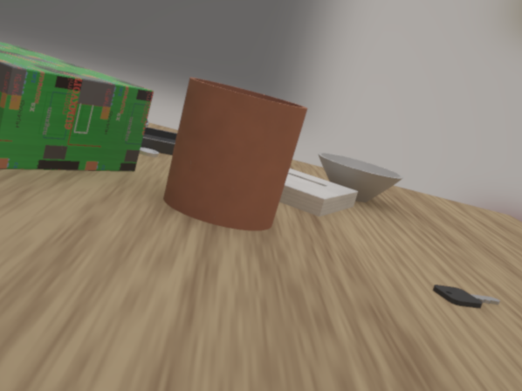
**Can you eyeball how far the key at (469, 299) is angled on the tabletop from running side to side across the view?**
About 22 degrees.

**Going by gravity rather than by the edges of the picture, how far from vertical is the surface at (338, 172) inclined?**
About 38 degrees.

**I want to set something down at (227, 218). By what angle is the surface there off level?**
About 88 degrees.

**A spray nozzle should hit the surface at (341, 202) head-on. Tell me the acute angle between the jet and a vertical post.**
About 90 degrees.

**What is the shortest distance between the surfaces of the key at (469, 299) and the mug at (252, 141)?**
About 117 millimeters.

